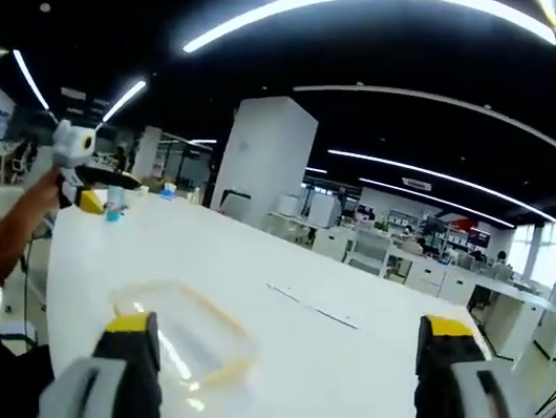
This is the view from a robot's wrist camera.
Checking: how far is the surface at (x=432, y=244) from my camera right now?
~4.64 m
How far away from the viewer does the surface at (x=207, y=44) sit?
~2.31 m
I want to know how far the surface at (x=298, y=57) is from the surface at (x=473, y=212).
~6.16 m
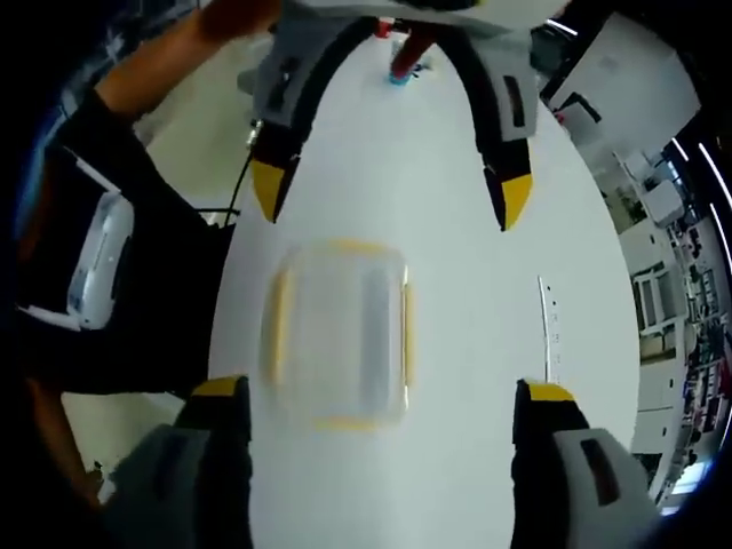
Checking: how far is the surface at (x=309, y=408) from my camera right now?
~0.28 m
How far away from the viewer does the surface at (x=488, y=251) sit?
~0.41 m
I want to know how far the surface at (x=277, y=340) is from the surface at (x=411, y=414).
~0.21 m
